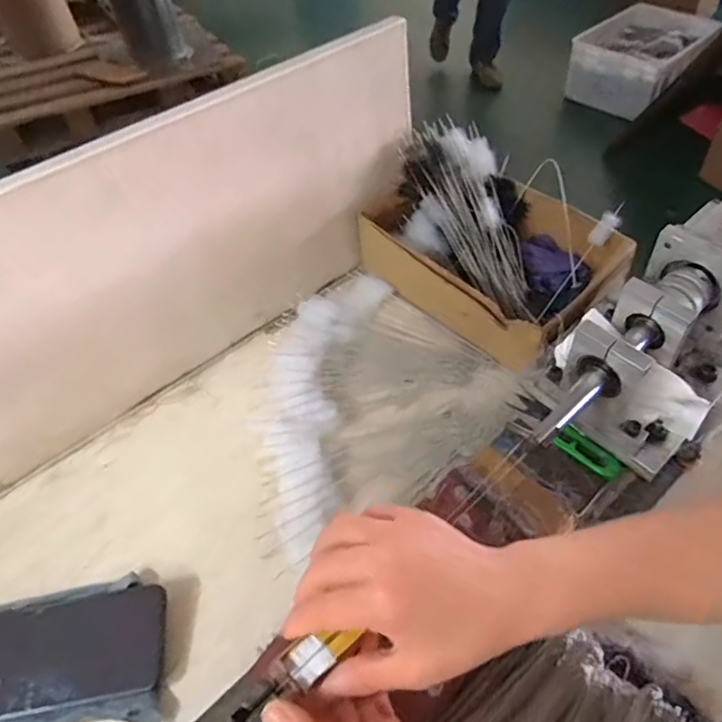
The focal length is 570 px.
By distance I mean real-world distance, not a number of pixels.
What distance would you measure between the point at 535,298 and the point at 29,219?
0.50m

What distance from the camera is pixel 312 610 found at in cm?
32.7

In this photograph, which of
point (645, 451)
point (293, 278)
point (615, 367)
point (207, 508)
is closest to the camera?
point (615, 367)

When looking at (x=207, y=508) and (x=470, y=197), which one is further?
(x=470, y=197)

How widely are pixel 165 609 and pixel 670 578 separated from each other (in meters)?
0.40

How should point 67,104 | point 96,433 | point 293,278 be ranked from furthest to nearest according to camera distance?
1. point 67,104
2. point 293,278
3. point 96,433

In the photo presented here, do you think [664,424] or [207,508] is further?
[207,508]

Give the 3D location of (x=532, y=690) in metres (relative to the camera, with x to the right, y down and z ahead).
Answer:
(0.128, 0.241, 0.417)

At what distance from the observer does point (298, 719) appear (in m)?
0.30

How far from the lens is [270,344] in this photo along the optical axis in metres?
0.66

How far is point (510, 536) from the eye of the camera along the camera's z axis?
0.46m

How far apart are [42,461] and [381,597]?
17.77 inches

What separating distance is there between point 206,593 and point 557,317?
1.346 ft

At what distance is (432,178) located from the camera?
67.5cm

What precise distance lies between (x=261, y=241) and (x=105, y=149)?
0.21 metres

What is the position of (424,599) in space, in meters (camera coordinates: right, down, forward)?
(0.035, 0.126, 0.305)

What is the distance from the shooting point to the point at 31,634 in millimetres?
488

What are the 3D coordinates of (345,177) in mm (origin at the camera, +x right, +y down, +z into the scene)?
(-16, -223, 675)

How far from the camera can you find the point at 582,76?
2.45 m

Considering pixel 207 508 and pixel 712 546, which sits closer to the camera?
pixel 712 546

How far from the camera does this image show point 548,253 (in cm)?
66.5

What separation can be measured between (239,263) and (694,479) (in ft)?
1.73

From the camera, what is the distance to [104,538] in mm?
563
